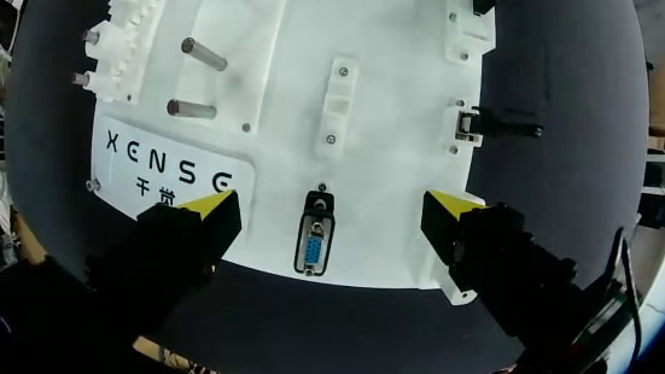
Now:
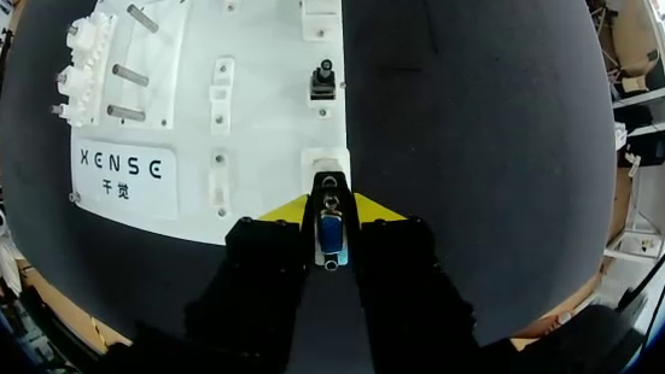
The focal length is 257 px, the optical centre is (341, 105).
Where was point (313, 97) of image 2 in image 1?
[457, 135]
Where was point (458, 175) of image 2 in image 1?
[536, 223]
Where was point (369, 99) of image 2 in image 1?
[491, 140]
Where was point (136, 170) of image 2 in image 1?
[192, 179]
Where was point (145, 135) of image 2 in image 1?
[211, 136]
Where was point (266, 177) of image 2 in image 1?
[375, 215]
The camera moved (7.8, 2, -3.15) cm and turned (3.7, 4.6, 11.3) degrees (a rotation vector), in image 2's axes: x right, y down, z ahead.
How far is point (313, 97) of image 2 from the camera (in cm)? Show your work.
In image 1: (457, 135)
Lens distortion: too large to triangulate
Depth by eye ≈ 17.2 cm
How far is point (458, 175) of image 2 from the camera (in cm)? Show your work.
In image 1: (536, 223)
Lens distortion: too large to triangulate
Depth by eye ≈ 19.9 cm
